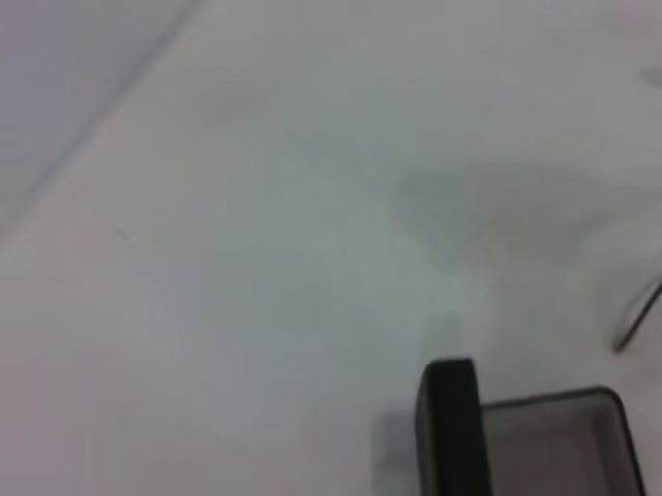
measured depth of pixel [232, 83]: 15 inches.
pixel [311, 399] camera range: 11 inches.
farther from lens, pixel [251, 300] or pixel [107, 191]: Pixel [107, 191].
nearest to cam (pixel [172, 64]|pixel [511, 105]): Pixel [511, 105].
